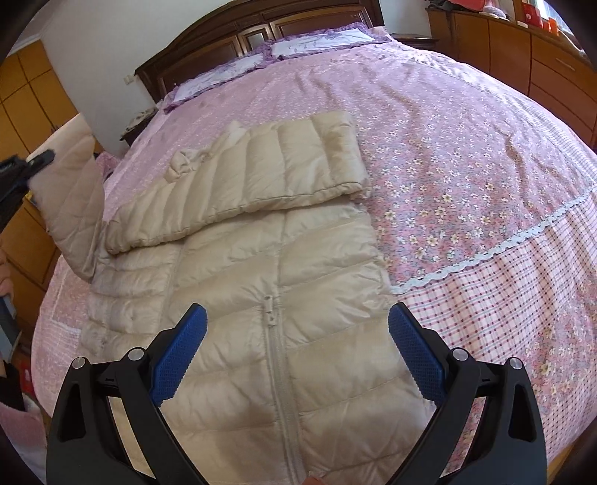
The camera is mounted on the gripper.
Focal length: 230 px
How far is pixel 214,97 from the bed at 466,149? 101.2 cm
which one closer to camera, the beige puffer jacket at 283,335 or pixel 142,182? the beige puffer jacket at 283,335
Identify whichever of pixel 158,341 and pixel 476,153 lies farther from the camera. pixel 476,153
